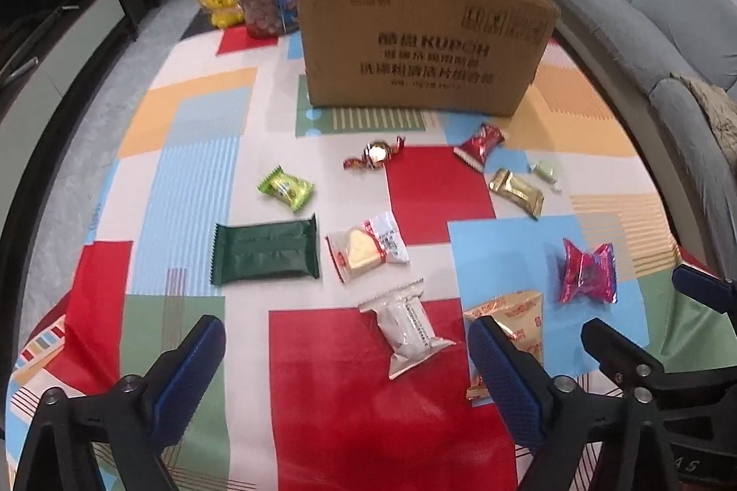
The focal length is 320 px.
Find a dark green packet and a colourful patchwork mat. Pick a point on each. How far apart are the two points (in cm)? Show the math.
Dark green packet: pixel (268, 254), depth ~ 24.7 cm
Colourful patchwork mat: pixel (376, 421), depth ~ 20.0 cm
Offset in the image plane ~ 14.7 cm
Depth offset = 24.7 - 20.0 = 4.7 cm
Total distance = sqrt(offset in the image plane**2 + depth offset**2) = sqrt(14.7**2 + 4.7**2) = 15.4 cm
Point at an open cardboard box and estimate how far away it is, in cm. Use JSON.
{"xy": [423, 51], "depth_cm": 24.7}
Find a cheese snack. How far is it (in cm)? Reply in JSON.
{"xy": [366, 249], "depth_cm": 24.4}
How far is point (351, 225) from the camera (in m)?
0.266
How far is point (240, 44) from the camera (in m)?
0.395
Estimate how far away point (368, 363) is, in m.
0.219
